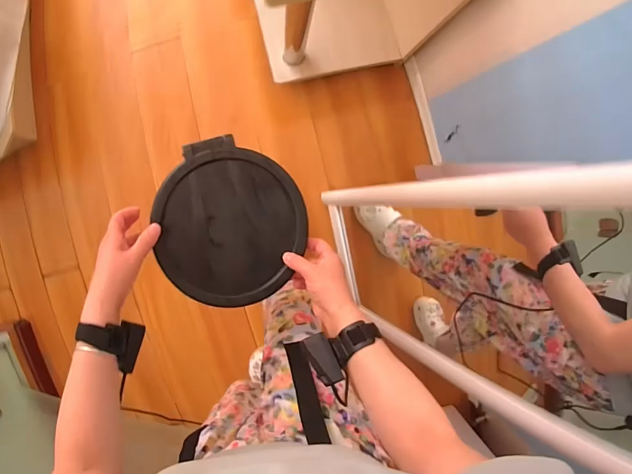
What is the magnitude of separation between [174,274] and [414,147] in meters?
0.86

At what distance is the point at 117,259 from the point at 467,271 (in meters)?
0.71

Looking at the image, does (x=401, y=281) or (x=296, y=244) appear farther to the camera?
(x=401, y=281)

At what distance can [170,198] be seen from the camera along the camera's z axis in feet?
1.75

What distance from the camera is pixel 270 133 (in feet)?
3.60

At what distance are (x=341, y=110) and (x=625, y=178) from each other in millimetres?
802

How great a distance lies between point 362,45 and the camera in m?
1.00

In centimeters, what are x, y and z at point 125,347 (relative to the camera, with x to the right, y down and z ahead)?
(-24.0, 14.1, 44.8)

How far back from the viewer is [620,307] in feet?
1.82

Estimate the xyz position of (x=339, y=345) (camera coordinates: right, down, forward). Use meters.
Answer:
(0.030, 0.140, 0.500)

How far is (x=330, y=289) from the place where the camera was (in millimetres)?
526

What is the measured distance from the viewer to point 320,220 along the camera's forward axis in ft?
3.72

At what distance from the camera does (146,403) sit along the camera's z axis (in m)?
1.14

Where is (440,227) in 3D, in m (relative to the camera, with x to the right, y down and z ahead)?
(0.403, -0.029, 1.254)

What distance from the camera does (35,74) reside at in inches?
38.84

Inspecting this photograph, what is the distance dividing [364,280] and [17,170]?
119.3 centimetres

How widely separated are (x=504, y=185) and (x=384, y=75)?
1.837 feet

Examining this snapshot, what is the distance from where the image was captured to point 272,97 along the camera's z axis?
108.2 centimetres

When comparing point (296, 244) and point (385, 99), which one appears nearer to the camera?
point (296, 244)

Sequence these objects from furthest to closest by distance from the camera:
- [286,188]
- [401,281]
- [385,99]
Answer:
[401,281]
[385,99]
[286,188]

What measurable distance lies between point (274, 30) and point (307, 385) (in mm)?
899

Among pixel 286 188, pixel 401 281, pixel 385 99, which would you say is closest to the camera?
pixel 286 188

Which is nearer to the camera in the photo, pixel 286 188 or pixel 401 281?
pixel 286 188
